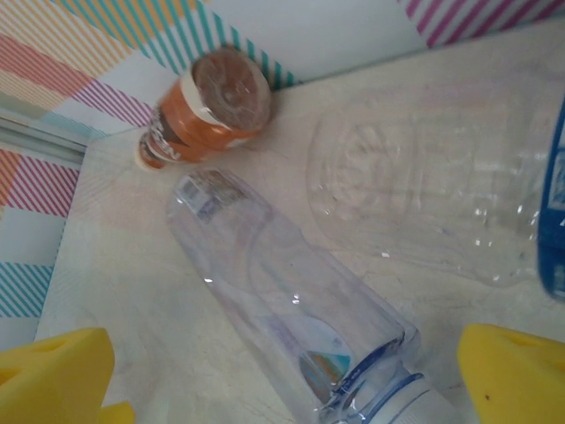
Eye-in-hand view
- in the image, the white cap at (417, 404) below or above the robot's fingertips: below
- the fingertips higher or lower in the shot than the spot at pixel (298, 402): higher
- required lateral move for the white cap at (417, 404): right
